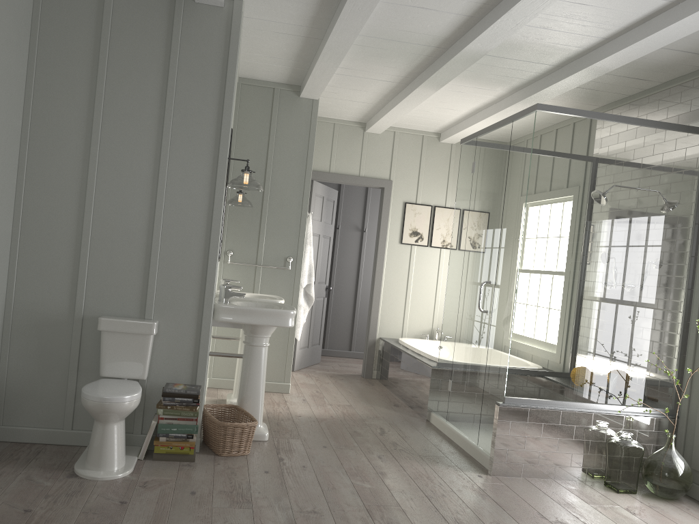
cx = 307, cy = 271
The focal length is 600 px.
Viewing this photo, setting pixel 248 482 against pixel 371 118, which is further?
pixel 371 118

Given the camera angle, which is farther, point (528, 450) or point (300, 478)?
point (528, 450)

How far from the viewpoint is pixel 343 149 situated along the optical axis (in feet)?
21.5

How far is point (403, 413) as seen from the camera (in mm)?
5192

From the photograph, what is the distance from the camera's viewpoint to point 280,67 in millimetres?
4958

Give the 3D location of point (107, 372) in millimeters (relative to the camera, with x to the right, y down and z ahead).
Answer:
(-1151, 580, 3474)

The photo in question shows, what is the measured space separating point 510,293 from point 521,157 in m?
0.89

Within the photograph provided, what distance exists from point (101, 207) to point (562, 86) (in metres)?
3.33

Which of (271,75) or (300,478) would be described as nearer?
(300,478)

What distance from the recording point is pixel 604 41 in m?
3.76

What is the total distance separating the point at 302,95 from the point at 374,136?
146 centimetres

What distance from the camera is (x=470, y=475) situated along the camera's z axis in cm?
377

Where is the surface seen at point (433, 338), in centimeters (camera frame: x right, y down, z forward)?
(141, 75, 675)

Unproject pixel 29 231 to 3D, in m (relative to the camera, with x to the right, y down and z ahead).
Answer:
(-1.61, -0.23, 3.49)

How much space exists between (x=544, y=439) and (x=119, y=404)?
2605mm

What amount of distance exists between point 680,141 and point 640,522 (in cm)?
240

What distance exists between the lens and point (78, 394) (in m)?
3.56

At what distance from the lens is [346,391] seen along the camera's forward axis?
19.3 feet

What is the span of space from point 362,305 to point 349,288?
11.2 inches

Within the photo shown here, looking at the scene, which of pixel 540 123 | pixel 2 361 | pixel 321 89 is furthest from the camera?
pixel 321 89

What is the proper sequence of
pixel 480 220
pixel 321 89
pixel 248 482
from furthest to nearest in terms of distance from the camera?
pixel 321 89 > pixel 480 220 > pixel 248 482

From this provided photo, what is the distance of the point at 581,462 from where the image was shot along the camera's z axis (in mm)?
3872

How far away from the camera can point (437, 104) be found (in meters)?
5.55
